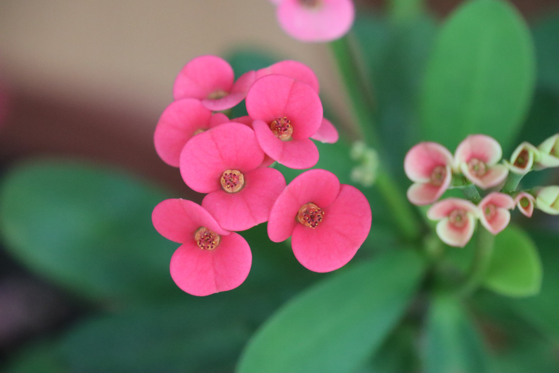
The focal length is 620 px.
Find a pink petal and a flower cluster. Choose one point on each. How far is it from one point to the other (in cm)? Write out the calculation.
Pink petal: pixel (334, 233), depth ≈ 9.8 cm
Flower cluster: pixel (251, 174), depth ≈ 9.8 cm
Offset in the image plane ≈ 1.6 cm
Depth offset = 9.8 - 9.8 = 0.0 cm
Distance = √(offset in the image plane² + depth offset²) = √(1.6² + 0.0²) = 1.6 cm
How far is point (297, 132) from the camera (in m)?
0.10
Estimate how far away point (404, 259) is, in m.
0.14
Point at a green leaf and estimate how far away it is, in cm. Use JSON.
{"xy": [514, 265], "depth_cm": 12.3}
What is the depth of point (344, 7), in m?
0.13
